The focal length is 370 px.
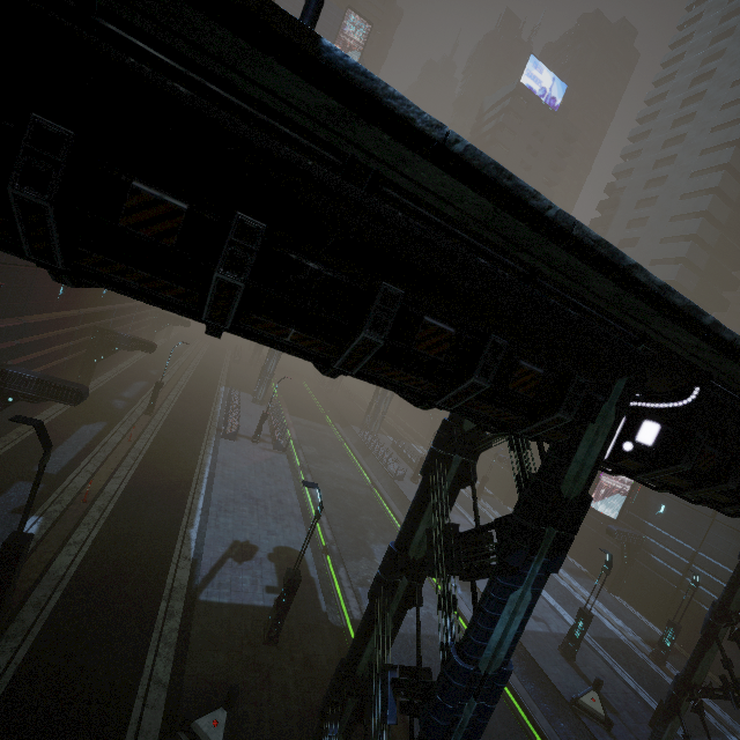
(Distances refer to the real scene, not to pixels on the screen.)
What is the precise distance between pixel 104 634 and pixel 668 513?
33.3 m

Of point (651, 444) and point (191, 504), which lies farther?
point (191, 504)

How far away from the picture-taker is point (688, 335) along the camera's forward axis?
431 centimetres

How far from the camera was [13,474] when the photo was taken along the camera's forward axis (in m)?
15.2

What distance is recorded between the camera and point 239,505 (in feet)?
64.0

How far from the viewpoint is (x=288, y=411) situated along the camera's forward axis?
45.2 meters

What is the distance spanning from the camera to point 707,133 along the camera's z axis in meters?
48.0

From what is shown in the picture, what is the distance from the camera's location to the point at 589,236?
2965 mm

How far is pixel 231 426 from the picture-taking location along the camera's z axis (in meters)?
28.5

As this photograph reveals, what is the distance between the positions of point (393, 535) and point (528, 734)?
1230 cm

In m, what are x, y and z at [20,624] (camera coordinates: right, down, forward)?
(-9.44, 6.88, 9.98)

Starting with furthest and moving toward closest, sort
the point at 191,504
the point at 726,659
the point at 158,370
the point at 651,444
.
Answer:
the point at 158,370, the point at 191,504, the point at 726,659, the point at 651,444

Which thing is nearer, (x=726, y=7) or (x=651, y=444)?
(x=651, y=444)

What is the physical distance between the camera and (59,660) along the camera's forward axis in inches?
376

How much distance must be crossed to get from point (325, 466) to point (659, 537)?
25.6 metres

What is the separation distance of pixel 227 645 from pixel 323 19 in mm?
76786

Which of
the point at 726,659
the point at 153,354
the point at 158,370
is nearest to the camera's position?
the point at 726,659

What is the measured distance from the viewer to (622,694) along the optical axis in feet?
55.7

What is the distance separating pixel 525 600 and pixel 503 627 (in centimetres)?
52

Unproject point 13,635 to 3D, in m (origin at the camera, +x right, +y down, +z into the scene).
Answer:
(-9.34, 6.95, 9.69)

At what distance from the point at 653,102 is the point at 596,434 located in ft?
259

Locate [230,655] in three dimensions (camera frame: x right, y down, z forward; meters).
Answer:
(-4.32, 8.85, 11.48)

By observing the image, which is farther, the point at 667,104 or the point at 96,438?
the point at 667,104
